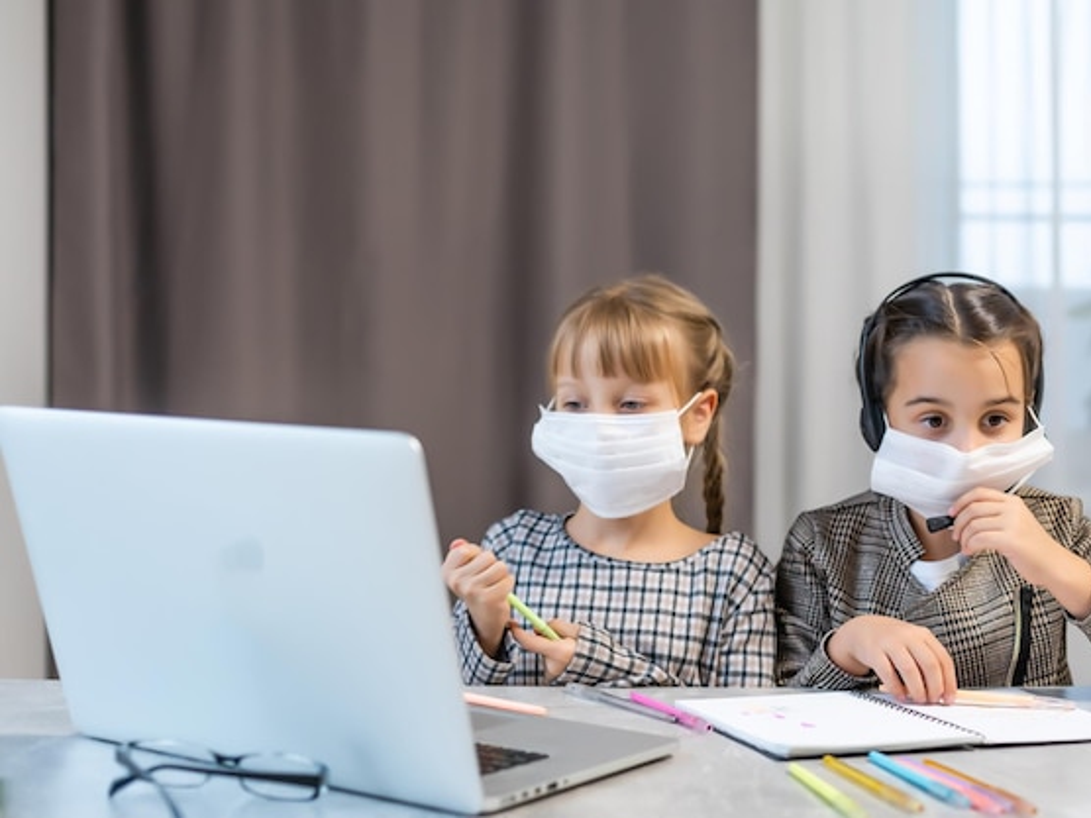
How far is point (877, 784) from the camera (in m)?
0.854
